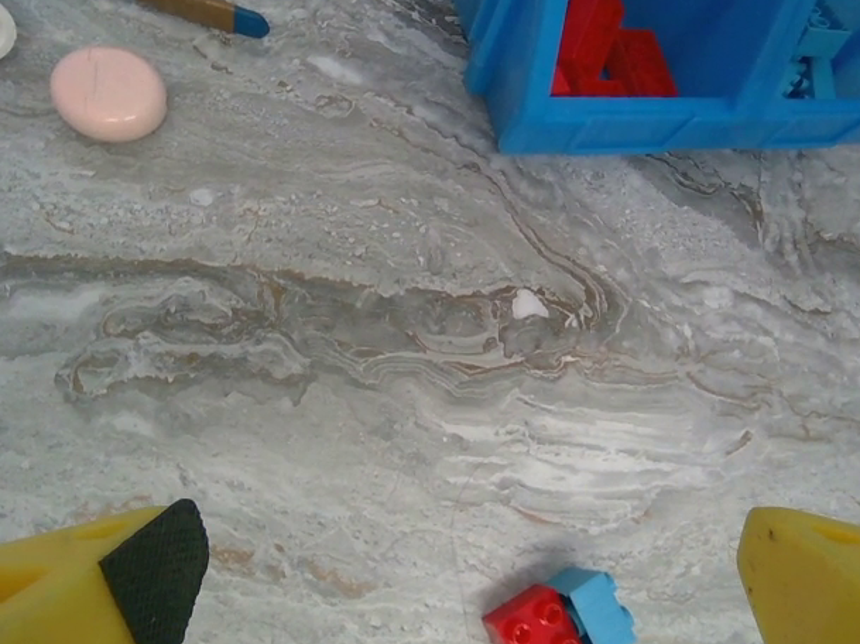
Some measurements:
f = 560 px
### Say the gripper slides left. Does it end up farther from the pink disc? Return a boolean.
false

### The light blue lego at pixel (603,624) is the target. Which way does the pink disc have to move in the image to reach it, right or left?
right

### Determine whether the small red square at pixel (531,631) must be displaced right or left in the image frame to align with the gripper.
left

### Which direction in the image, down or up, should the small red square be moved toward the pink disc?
up

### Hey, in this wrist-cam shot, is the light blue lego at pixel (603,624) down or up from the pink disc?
down

